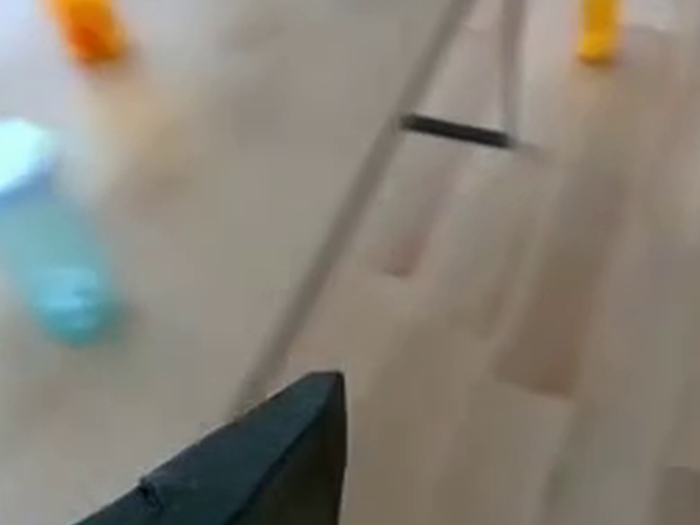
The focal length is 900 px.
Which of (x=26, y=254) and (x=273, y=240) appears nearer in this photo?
(x=26, y=254)

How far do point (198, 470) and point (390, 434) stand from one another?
12.88 inches

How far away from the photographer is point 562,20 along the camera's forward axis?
579 mm

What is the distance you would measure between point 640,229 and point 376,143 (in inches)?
8.26

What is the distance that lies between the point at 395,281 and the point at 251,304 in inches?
7.71

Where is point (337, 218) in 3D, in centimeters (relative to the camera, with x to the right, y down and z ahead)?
(-0.3, -1.4, 28.4)

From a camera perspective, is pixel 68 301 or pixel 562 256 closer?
pixel 68 301

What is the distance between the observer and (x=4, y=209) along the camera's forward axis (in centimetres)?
22.5

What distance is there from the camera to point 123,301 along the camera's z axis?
27.3 cm

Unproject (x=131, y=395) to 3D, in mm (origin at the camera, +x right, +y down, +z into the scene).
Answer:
(-57, 36, 250)

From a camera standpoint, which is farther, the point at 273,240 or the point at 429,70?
the point at 429,70

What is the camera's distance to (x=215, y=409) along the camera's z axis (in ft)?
0.80

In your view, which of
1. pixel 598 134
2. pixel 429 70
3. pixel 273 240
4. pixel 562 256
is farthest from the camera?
pixel 598 134

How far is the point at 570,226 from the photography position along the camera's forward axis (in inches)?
18.25

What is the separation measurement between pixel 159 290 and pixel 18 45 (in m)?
0.14

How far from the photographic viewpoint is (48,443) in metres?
0.24

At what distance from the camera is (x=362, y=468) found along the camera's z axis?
1.280 feet

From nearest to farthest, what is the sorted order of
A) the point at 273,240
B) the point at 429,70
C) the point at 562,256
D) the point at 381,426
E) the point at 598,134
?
the point at 273,240, the point at 429,70, the point at 381,426, the point at 562,256, the point at 598,134

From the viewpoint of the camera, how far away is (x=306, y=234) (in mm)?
280

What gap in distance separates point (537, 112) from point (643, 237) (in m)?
0.11

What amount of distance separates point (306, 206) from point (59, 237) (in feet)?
0.26

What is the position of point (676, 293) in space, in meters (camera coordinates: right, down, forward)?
(0.161, 0.015, 0.427)

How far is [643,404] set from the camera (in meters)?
0.39
